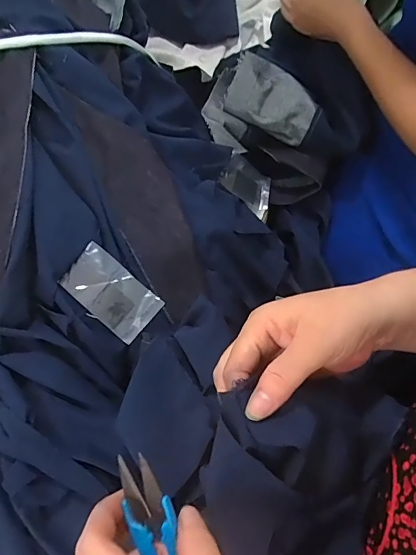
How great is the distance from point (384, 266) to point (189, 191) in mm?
311

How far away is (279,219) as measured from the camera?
60.6 centimetres

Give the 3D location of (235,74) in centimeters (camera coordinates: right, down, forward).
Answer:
(3.6, -26.7, 56.9)

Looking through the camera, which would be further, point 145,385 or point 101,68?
point 101,68

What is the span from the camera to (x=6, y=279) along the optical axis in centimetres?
39.7

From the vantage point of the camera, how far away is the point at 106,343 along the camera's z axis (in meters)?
0.403

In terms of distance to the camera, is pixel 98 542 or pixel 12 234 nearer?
pixel 98 542

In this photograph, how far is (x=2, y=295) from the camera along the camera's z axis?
1.297 ft

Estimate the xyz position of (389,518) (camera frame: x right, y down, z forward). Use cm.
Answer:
(12.3, 16.3, 29.1)

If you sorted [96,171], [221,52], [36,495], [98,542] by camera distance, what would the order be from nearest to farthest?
[98,542] → [36,495] → [96,171] → [221,52]

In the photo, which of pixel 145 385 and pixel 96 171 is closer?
pixel 145 385

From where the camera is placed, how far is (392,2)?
1260 millimetres

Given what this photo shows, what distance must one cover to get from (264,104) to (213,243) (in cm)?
23.1

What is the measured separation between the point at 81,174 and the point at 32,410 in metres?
0.228

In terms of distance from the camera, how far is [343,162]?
22.36 inches

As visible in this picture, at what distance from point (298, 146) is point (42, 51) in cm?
32.6

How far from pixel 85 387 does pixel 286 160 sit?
382mm

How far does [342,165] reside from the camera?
570 millimetres

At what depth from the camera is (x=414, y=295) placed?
29.2 cm

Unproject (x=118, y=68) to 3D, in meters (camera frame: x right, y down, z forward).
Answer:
(-0.104, -0.243, 0.501)

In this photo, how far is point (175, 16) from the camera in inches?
31.50

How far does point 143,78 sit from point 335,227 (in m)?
0.316

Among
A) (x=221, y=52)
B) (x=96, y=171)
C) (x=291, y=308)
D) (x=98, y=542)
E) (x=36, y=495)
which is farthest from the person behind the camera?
(x=221, y=52)
